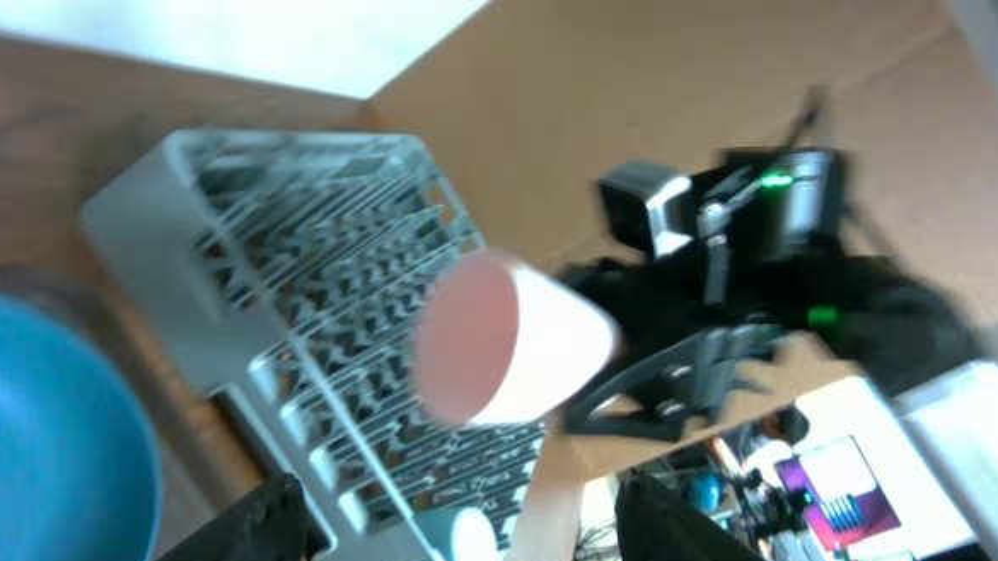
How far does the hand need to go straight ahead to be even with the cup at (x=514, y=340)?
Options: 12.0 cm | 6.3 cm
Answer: 12.0 cm
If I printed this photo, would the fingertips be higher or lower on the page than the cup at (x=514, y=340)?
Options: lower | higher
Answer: lower
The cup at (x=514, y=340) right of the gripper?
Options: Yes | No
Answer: Yes
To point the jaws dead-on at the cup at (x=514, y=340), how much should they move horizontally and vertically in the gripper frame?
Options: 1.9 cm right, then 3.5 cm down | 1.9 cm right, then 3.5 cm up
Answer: 1.9 cm right, then 3.5 cm down
